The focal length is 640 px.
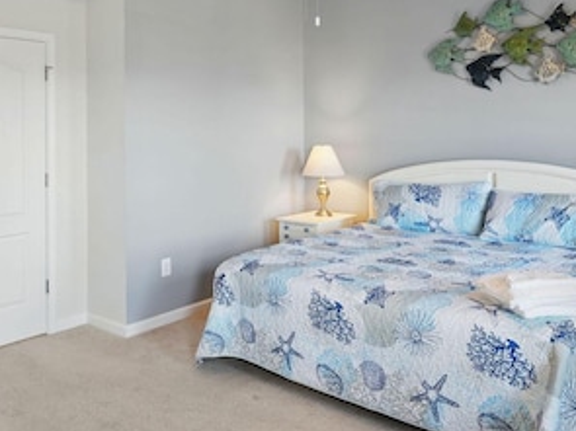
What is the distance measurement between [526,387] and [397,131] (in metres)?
2.80

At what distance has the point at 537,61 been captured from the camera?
4539mm

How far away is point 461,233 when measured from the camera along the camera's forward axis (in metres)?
4.47

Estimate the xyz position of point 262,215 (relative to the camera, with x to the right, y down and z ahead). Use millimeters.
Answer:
(-221, -16, 5239)

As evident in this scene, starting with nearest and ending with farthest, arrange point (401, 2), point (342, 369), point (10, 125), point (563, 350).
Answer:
1. point (563, 350)
2. point (342, 369)
3. point (10, 125)
4. point (401, 2)

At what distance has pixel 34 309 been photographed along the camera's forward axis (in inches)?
162

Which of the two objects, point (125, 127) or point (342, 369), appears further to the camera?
point (125, 127)

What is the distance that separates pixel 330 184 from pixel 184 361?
229cm

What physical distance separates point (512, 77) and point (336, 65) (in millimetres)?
1394

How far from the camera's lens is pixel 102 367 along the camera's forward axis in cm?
369

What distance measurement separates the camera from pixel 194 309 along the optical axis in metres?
4.69

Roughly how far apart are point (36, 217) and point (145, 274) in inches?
31.9

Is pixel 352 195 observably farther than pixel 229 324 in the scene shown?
Yes

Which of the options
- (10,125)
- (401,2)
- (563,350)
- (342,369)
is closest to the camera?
(563,350)

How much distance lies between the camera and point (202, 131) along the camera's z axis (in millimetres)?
4582

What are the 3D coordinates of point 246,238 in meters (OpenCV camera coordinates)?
(-0.34, 0.17, 5.09)

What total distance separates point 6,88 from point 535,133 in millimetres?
3558

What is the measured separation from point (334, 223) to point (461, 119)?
1.21 metres

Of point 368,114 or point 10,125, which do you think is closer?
point 10,125

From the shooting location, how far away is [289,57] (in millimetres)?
5366

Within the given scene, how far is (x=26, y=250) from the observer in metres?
4.04

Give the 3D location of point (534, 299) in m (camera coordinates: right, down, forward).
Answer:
(0.97, 0.32, 2.78)

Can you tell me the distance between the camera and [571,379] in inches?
102
